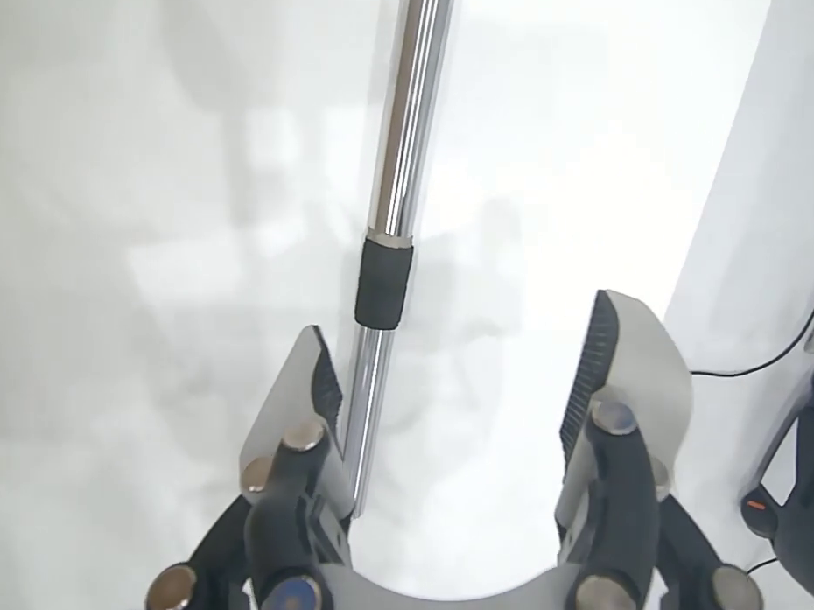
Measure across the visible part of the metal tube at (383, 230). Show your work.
Physical size ~ 1.7 cm
Edges: (367, 228), (413, 236)
Apparent size = sqrt((413 - 367)**2 + (236 - 228)**2) = 47 px
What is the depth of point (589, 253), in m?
0.18
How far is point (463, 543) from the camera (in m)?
0.23
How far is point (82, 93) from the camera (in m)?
0.13
